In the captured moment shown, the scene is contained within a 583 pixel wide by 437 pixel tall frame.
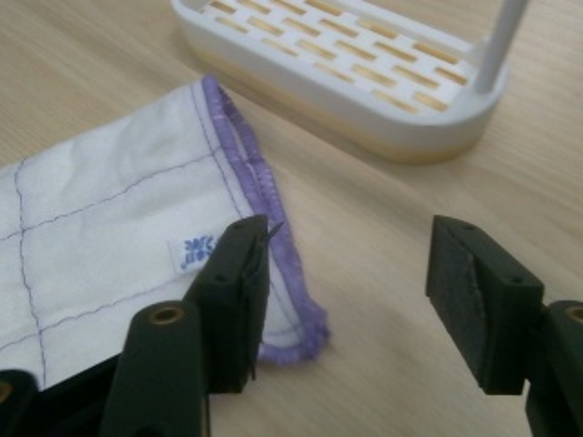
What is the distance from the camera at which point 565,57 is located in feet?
0.592

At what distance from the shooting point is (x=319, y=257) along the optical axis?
0.490 ft

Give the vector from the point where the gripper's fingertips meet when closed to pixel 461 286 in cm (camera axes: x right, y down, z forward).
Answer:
(2.2, 0.6, -2.9)

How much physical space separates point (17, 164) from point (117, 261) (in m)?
0.076

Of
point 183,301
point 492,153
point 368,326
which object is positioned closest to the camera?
point 183,301

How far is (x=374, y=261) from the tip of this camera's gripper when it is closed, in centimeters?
3.9

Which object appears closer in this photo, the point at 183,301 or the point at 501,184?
the point at 183,301

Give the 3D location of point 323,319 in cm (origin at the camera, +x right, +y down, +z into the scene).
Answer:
(1.1, 3.5, 13.7)

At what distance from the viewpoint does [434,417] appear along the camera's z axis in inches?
4.74

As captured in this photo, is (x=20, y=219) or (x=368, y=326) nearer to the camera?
(x=368, y=326)

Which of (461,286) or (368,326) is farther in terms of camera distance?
(368,326)

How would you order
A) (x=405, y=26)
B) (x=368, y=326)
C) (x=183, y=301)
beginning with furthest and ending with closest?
(x=405, y=26)
(x=368, y=326)
(x=183, y=301)

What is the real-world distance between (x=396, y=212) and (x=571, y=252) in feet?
0.212

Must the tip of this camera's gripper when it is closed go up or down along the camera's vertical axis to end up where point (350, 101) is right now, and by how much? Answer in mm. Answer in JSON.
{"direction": "up", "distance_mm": 54}

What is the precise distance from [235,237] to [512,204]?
0.382 ft

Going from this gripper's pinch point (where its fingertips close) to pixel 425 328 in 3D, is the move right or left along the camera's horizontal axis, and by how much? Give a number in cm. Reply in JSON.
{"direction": "right", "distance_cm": 3.1}

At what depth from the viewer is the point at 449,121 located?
14.1cm

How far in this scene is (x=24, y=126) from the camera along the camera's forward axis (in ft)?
0.648

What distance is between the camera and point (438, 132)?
0.144m

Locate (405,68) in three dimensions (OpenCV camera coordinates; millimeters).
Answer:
(50, -66, 172)

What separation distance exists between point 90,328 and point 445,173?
0.149 m

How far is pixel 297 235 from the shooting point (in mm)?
154

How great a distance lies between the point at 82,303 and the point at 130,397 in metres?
0.115

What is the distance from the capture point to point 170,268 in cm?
15.4

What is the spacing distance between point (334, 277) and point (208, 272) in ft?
0.253

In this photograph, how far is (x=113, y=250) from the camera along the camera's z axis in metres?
0.161

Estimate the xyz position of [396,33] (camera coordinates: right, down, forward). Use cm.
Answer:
(4.9, -8.7, 18.3)
